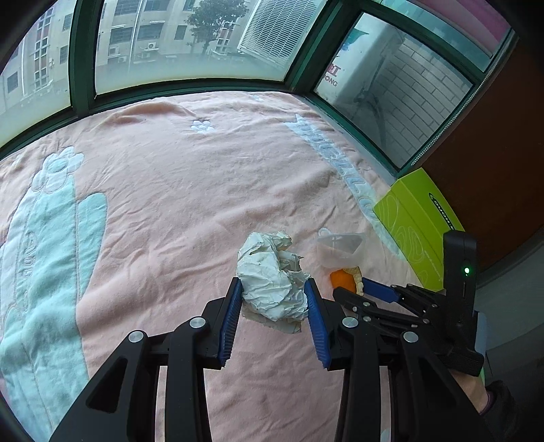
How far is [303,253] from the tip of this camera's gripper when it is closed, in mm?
125

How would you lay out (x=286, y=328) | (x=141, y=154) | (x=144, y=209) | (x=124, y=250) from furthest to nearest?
(x=141, y=154), (x=144, y=209), (x=124, y=250), (x=286, y=328)

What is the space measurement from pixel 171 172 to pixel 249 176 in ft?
0.351

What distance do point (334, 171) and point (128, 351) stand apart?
39.5cm

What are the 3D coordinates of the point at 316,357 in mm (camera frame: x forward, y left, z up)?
(185, -46, -131)

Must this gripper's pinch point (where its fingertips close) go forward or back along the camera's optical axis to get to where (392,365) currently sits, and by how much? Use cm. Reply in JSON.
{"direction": "back", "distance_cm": 7.1}

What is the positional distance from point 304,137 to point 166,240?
34.6 cm

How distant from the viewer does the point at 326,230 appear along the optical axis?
0.284m

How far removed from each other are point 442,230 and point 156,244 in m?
0.408

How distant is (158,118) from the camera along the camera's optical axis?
0.288 m

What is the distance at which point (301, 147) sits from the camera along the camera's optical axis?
1.245 feet

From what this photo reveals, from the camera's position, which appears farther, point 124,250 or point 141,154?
point 141,154

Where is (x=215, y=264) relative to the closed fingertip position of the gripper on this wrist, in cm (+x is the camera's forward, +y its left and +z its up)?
(7.3, 5.6, 0.1)

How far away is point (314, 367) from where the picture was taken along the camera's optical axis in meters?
0.178

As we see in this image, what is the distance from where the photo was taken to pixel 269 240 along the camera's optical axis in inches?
5.21

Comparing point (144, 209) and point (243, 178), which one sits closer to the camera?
point (144, 209)

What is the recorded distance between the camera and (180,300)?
0.172 m

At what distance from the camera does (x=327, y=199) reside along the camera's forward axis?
32.1 cm

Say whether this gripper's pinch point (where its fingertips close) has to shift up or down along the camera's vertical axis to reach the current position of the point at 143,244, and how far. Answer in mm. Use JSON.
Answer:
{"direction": "up", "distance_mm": 21}

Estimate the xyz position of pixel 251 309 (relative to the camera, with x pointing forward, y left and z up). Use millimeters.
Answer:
(122, 13, -48)

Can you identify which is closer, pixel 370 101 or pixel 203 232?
pixel 203 232

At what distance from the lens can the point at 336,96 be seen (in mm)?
737

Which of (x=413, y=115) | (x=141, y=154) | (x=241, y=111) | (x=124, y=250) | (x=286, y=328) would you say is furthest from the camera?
(x=413, y=115)

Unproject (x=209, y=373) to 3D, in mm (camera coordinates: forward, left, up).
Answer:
(146, 54, -123)

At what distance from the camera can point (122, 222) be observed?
0.603 ft

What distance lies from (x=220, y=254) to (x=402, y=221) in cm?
29.8

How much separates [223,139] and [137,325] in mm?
288
